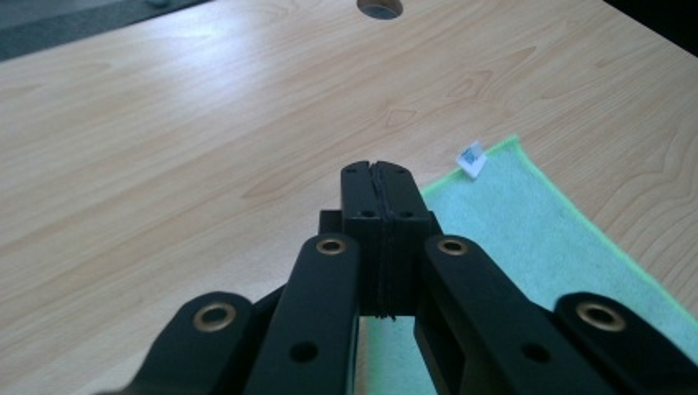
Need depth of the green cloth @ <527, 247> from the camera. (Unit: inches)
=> It's 9.6 inches away.
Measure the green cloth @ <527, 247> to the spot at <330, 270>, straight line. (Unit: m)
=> It comes to 0.216 metres.
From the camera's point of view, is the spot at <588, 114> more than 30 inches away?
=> No
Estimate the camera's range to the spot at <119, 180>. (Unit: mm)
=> 239 millimetres from the camera.
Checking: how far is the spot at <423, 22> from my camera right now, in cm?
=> It's about 36.4 centimetres away.
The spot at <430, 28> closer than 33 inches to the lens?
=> Yes
